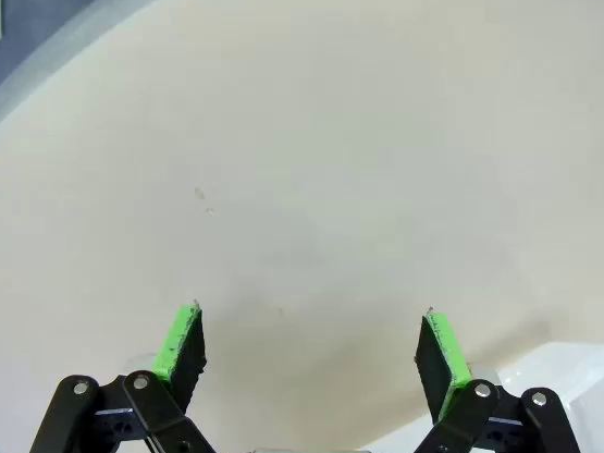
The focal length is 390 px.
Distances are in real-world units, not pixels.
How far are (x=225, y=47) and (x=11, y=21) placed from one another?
1.459 meters

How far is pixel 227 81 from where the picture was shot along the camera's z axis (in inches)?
10.04

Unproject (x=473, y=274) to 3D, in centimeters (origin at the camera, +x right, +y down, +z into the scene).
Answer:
(10.6, 3.0, 22.7)

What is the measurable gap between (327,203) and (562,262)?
6.38 inches

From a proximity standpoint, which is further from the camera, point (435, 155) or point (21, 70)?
point (21, 70)

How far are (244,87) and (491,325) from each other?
22.3 cm

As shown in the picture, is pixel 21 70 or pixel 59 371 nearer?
pixel 59 371

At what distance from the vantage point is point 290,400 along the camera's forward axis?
23.3 centimetres

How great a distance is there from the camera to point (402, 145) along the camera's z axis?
23.9cm

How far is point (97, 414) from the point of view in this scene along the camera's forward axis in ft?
0.277

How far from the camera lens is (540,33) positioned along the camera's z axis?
9.19 inches

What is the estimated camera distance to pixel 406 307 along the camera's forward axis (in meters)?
0.230

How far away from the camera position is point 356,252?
236mm

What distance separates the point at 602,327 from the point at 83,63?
44.6 centimetres

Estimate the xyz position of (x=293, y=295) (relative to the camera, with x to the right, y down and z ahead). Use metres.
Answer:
(-0.005, 0.042, 0.238)

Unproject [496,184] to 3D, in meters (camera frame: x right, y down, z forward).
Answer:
(0.124, -0.026, 0.230)

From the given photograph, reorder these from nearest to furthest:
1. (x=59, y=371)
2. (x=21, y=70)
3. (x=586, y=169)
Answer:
(x=586, y=169) < (x=59, y=371) < (x=21, y=70)

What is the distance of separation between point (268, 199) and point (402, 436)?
0.572 feet

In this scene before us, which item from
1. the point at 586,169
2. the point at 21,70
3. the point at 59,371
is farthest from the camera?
the point at 21,70

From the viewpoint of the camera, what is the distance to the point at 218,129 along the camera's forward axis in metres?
0.253

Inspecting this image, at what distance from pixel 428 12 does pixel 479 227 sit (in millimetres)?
155

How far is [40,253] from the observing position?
26.1cm

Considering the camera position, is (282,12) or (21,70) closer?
(282,12)
